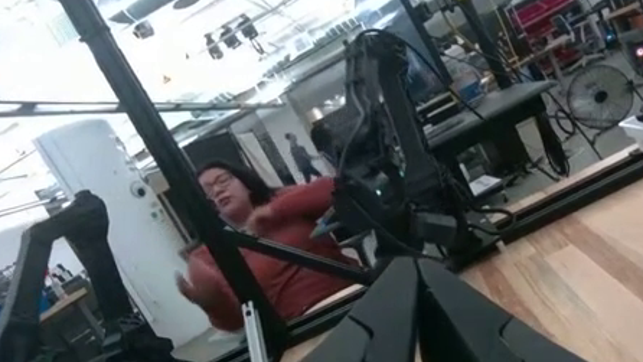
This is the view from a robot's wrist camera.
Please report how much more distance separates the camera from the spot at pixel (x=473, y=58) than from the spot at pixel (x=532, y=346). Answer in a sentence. From the viewpoint, the spot at pixel (x=473, y=58) is farther than the spot at pixel (x=532, y=346) by approximately 154.3 centimeters.
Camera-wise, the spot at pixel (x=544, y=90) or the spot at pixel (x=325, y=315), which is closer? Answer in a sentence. Between the spot at pixel (x=544, y=90) and the spot at pixel (x=325, y=315), the one that comes first in depth is the spot at pixel (x=325, y=315).
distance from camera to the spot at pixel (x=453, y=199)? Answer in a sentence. The photo places the spot at pixel (x=453, y=199) at a depth of 73.1 centimeters.
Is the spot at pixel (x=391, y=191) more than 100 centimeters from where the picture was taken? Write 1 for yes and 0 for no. 0
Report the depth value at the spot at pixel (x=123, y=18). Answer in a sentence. The spot at pixel (x=123, y=18) lies at roughly 391.2 centimeters from the camera.
